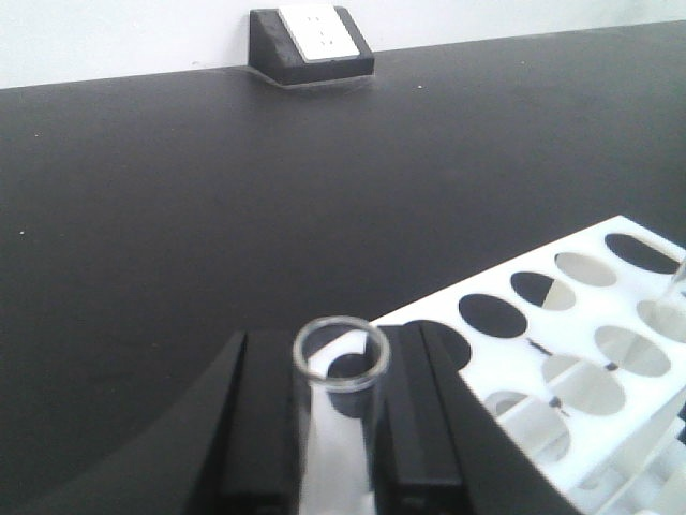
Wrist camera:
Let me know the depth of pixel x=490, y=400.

~156mm.

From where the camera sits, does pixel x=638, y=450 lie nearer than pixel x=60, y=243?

Yes.

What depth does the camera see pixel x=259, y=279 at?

~347mm.

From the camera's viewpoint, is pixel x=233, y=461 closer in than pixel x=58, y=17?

Yes.

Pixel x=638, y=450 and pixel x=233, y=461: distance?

~204mm.

